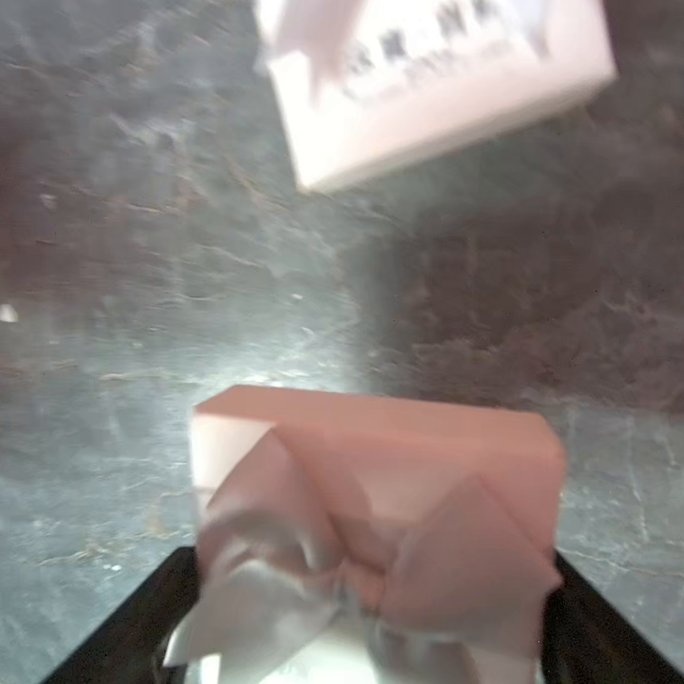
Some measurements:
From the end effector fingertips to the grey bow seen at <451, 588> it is 29 mm.
